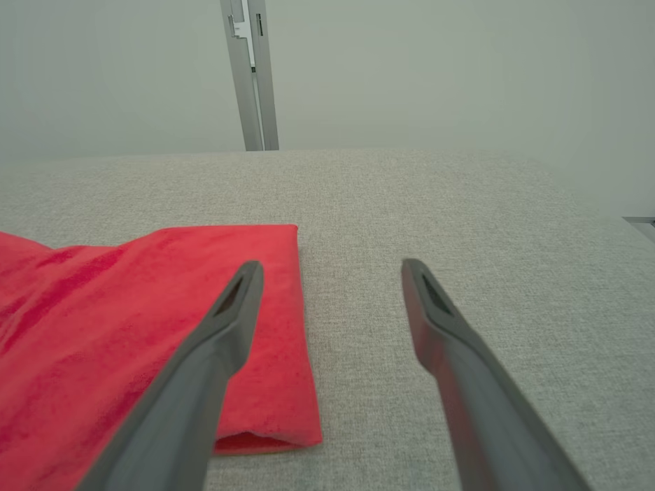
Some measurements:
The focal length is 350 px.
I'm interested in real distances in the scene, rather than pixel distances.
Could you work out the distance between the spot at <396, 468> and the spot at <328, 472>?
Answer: 0.032 m
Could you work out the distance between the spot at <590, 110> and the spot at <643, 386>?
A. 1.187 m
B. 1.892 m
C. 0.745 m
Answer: C
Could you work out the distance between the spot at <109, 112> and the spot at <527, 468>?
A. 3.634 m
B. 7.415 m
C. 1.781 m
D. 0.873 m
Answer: D
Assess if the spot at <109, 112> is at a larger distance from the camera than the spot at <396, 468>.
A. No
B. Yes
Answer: B
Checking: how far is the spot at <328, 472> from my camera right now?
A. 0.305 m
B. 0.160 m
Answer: B
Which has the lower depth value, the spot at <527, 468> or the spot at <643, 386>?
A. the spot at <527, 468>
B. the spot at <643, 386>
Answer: A
